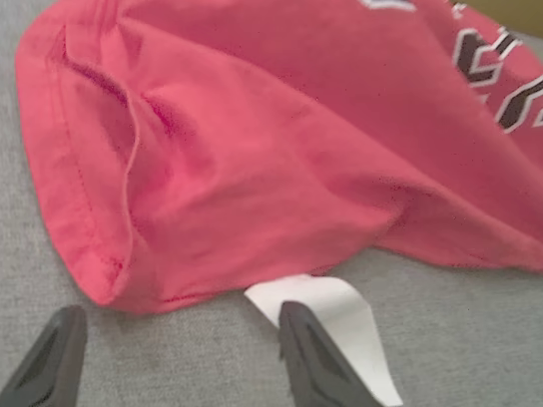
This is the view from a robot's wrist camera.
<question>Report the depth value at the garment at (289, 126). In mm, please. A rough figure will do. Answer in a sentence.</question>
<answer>Relative to the camera, the garment at (289, 126) sits at a depth of 186 mm.</answer>
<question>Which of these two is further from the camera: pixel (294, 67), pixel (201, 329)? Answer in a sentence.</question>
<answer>As for pixel (294, 67) and pixel (201, 329), the farther away is pixel (294, 67).</answer>
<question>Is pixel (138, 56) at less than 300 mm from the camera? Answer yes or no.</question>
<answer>yes</answer>
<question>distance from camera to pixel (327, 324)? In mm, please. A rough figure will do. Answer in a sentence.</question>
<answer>The distance between the camera and pixel (327, 324) comes out to 150 mm.</answer>
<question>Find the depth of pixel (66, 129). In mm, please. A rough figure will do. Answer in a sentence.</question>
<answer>Measured from the camera, pixel (66, 129) is 162 mm away.</answer>
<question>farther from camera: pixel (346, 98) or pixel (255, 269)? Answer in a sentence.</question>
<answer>Of the pair pixel (346, 98) and pixel (255, 269), the one farther out is pixel (346, 98).</answer>
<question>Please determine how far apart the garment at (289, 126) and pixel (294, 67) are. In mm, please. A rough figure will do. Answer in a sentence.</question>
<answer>Measured point to point, the garment at (289, 126) and pixel (294, 67) are 32 mm apart.</answer>
